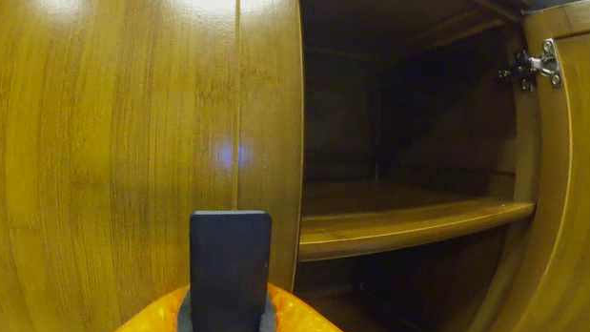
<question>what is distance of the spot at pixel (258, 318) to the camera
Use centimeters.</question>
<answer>About 10.7 cm</answer>
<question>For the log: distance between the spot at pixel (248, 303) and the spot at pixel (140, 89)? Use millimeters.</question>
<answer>About 119 mm</answer>
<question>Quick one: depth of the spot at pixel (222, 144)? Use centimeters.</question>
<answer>About 14.2 cm</answer>
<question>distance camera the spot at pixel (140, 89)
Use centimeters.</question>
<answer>About 12.6 cm</answer>
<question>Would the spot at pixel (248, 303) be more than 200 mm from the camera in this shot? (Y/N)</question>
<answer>N</answer>
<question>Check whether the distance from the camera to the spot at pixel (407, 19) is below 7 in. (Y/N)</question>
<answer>N</answer>
